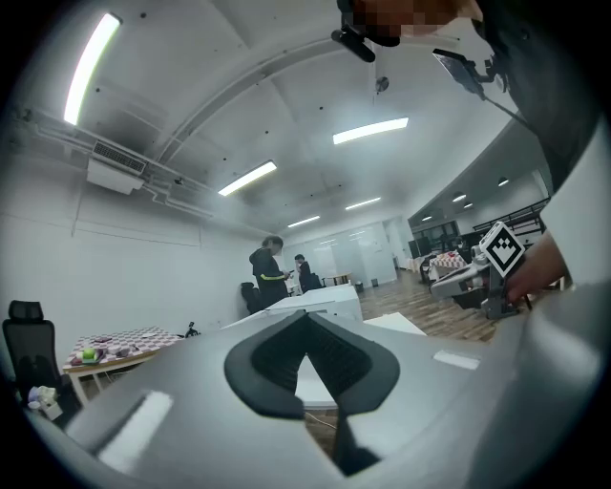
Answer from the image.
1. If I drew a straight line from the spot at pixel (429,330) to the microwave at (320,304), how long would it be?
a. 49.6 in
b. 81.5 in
b
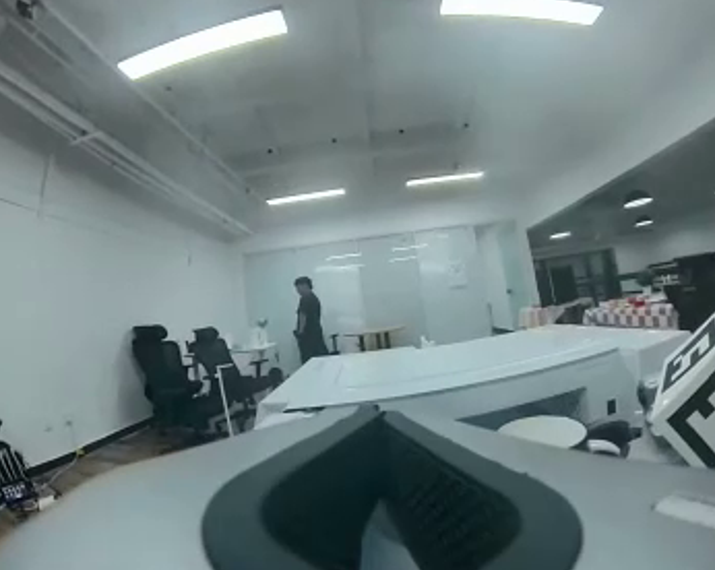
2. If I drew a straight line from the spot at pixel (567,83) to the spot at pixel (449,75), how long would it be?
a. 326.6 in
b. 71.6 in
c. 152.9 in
b
